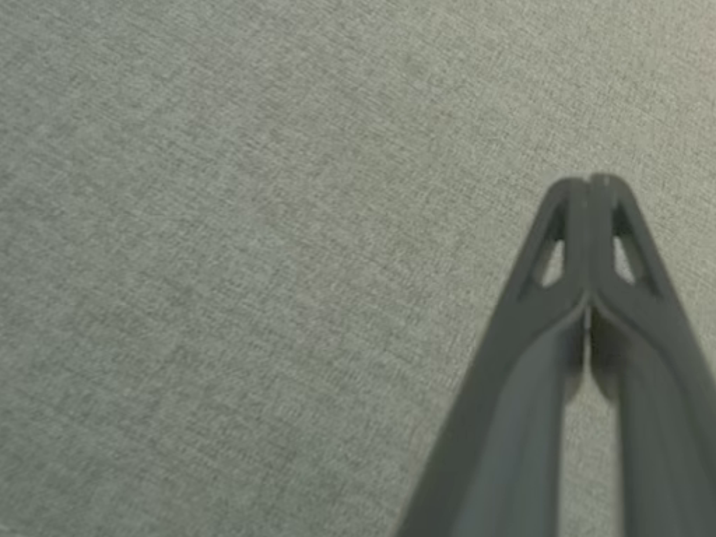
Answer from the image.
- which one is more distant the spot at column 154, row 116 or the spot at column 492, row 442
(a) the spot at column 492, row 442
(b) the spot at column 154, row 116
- (b) the spot at column 154, row 116
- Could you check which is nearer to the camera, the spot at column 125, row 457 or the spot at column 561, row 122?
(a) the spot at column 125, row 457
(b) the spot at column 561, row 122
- (a) the spot at column 125, row 457
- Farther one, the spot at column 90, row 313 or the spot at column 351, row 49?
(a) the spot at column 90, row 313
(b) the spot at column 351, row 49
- (b) the spot at column 351, row 49
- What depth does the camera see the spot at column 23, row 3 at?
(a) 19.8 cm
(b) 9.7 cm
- (a) 19.8 cm
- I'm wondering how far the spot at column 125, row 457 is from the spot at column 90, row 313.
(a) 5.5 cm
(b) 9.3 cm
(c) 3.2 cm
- (c) 3.2 cm
